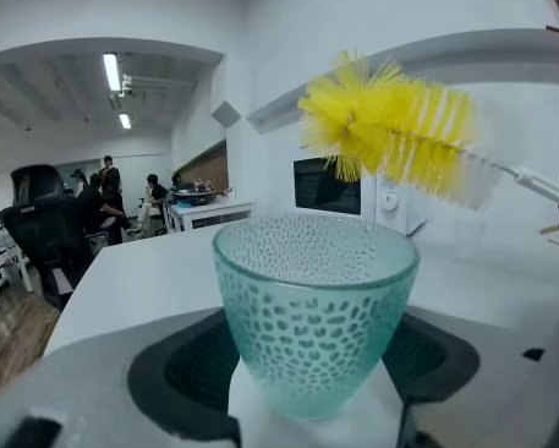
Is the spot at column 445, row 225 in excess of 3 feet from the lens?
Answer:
No
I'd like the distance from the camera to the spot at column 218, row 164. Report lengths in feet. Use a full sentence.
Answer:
By my estimate, the spot at column 218, row 164 is 8.7 feet from the camera.
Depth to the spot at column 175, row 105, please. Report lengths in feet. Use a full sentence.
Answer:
The distance from the camera to the spot at column 175, row 105 is 12.9 feet.
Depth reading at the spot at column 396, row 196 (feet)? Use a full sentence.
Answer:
In this image, the depth of the spot at column 396, row 196 is roughly 1.2 feet.
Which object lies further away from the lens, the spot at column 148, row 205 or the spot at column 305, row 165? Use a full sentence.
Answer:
Ranking the spot at column 148, row 205 and the spot at column 305, row 165 by depth, the farther comes out as the spot at column 148, row 205.
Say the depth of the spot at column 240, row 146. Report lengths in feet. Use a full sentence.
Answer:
Measured from the camera, the spot at column 240, row 146 is 5.2 feet away.
